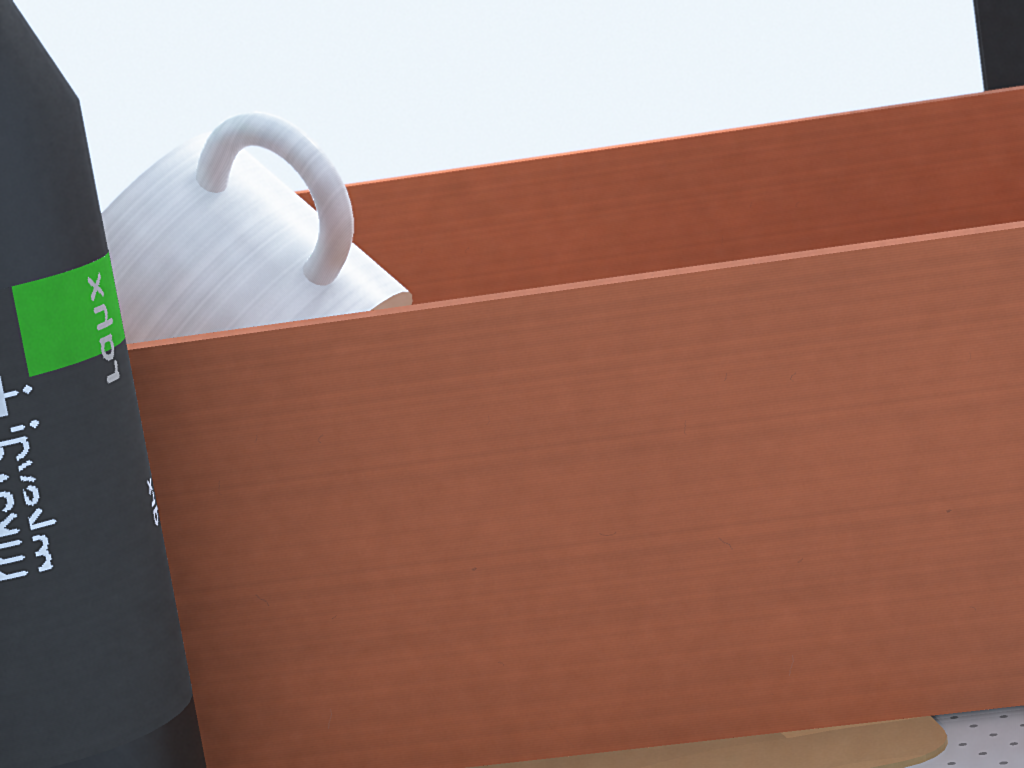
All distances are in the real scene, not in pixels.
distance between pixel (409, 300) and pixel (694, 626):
18.1 cm
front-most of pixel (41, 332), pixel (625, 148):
pixel (41, 332)
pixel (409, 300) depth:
79.6 cm
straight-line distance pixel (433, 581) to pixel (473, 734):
4.2 cm
